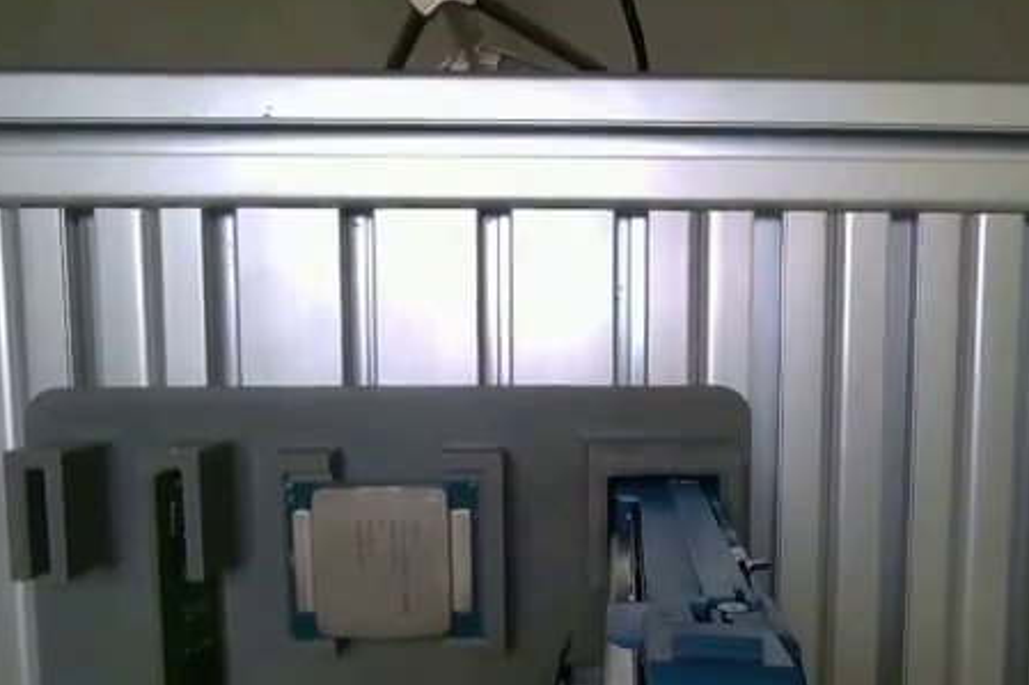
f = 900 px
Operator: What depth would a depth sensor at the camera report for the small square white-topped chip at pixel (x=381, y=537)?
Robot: 10 inches
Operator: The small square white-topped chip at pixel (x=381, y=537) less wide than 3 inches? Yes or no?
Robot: yes
